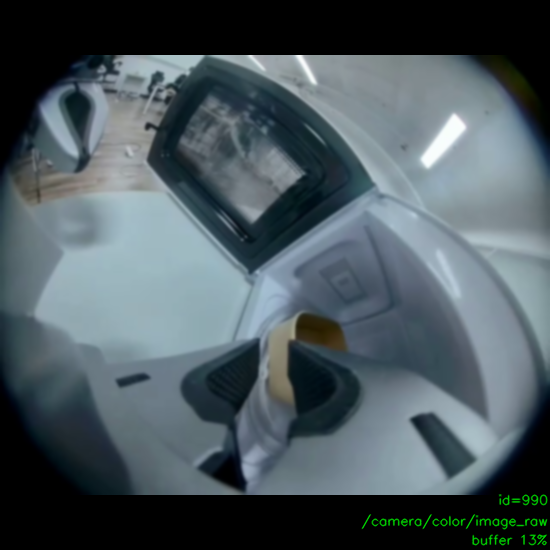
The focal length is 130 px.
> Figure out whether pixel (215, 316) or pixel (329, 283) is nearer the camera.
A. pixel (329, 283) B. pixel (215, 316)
B.
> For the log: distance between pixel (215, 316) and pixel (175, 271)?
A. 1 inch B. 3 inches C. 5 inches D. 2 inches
B.
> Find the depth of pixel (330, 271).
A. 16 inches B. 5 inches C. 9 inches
C.
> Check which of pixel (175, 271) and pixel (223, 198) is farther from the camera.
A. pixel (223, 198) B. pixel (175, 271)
A.
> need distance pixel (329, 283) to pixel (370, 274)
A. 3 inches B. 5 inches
A.
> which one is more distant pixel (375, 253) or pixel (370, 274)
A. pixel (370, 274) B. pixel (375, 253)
A.
